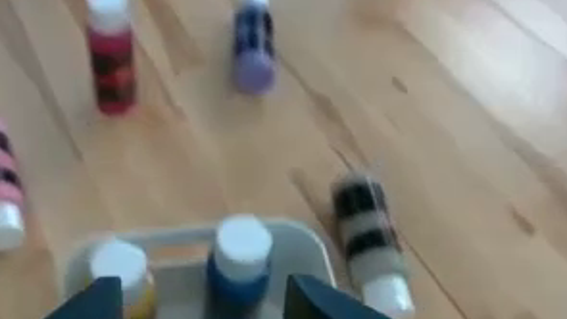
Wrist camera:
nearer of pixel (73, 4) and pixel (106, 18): pixel (106, 18)
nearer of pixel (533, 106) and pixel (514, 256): pixel (514, 256)
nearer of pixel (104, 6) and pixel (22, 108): pixel (104, 6)
